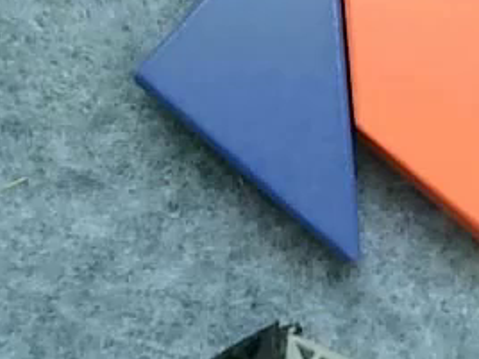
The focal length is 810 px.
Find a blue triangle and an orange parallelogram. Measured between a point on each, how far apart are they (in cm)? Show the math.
Blue triangle: pixel (251, 70), depth ≈ 12.7 cm
Orange parallelogram: pixel (426, 34), depth ≈ 12.8 cm
Gap in the image plane ≈ 2.8 cm
Depth gap = 12.8 - 12.7 = 0.1 cm
Distance = sqrt(gap in the image plane^2 + depth gap^2) = sqrt(2.8^2 + 0.1^2) = 2.8 cm
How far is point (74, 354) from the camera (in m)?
0.134
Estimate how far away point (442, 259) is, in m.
0.133
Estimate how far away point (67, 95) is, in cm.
13.7
